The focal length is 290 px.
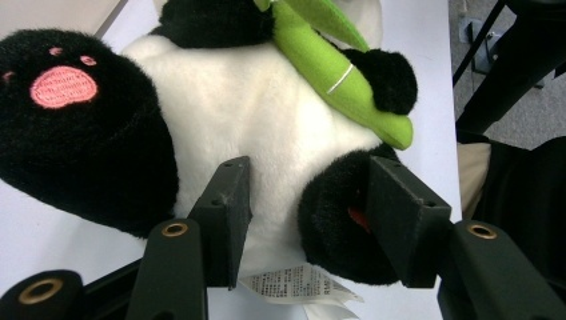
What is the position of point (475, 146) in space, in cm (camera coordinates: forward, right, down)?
(37.1, 24.9, -1.8)

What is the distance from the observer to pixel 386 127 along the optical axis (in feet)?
0.380

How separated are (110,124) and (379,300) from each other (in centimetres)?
17.7

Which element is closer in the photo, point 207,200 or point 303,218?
point 207,200

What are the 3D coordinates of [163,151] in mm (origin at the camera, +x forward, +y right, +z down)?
(107, -44, -3)

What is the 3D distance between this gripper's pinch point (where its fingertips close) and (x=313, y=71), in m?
0.044

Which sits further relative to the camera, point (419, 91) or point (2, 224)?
point (419, 91)

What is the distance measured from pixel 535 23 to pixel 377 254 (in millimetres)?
400

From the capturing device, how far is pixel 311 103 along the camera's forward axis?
0.119 metres

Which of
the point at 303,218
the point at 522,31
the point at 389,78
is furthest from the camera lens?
the point at 522,31

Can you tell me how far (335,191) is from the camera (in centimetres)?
9.7

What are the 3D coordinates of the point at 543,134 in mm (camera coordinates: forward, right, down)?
(1100, 998, -100)

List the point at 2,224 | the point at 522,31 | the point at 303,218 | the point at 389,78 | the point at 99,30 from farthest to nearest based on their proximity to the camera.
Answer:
the point at 522,31 → the point at 99,30 → the point at 2,224 → the point at 389,78 → the point at 303,218

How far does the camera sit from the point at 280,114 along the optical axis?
0.116m

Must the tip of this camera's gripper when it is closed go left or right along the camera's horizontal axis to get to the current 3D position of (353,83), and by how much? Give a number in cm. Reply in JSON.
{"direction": "right", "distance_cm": 1.9}

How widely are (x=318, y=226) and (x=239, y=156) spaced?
36 millimetres

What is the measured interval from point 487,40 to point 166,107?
5.220 ft

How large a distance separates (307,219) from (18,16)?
251 millimetres

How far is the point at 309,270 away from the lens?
180 millimetres

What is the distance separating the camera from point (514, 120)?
1117mm

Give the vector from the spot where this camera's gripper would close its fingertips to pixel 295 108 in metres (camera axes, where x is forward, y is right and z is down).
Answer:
(0.003, -0.005, -0.028)

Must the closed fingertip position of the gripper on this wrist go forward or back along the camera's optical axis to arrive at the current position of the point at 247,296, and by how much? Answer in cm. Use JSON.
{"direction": "forward", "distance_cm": 5.9}

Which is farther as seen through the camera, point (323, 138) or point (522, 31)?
point (522, 31)

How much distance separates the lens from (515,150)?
0.392m

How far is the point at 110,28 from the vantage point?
0.803ft

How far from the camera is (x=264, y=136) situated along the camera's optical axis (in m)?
0.103

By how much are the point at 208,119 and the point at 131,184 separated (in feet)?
0.114
